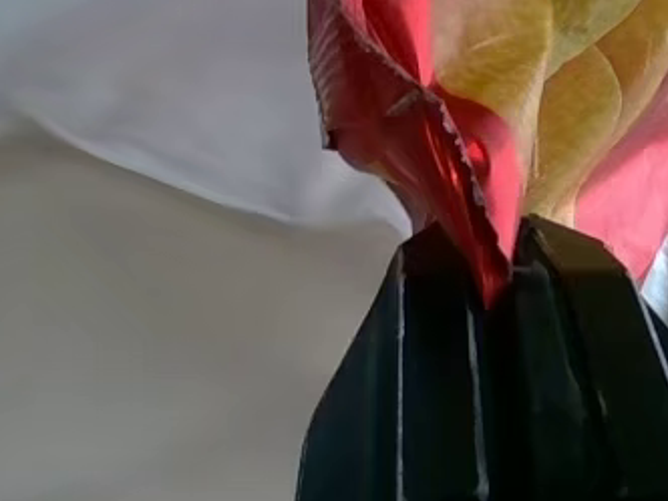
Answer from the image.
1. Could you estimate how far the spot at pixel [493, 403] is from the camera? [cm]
I'd estimate 6.8 centimeters.
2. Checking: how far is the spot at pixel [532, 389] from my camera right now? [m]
0.065 meters, roughly.
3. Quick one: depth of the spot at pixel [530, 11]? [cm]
Approximately 9.3 centimeters.
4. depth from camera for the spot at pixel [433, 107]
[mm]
The spot at pixel [433, 107] sits about 78 millimeters away.
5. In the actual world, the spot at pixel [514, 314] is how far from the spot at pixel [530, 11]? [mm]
roughly 43 millimeters
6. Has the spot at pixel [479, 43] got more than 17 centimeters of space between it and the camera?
No.
